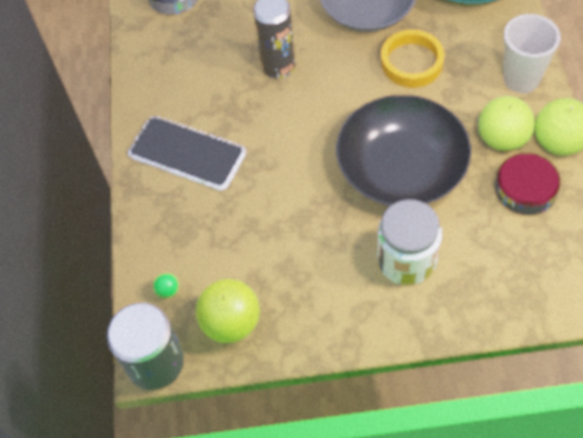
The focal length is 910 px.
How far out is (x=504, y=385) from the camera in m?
1.776

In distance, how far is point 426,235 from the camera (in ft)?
3.669

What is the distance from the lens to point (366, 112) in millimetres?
1293

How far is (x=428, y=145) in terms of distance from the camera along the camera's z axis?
129.4 centimetres

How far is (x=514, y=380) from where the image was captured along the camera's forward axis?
1.780 metres

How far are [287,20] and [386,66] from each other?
0.567 ft

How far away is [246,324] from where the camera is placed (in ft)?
3.698

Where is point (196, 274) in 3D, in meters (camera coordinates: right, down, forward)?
(-0.126, 0.074, 1.223)

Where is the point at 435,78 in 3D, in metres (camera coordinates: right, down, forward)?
(0.215, -0.210, 1.351)

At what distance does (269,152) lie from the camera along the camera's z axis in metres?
1.311

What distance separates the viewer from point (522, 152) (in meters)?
1.247

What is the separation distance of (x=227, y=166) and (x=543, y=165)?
438mm
